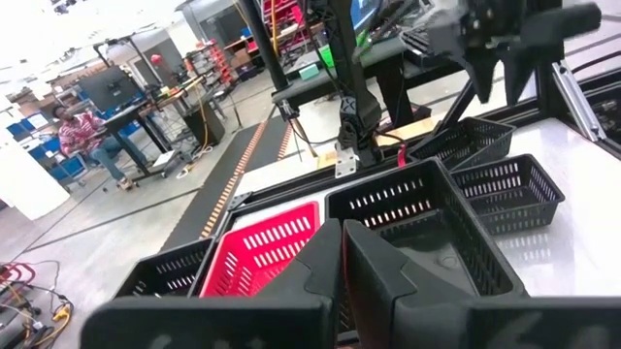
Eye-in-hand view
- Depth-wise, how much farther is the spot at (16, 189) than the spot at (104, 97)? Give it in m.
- Close to 0.5 m.
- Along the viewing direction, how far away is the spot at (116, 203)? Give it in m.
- 3.8 m or so.
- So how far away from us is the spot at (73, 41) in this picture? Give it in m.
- Close to 4.0 m.
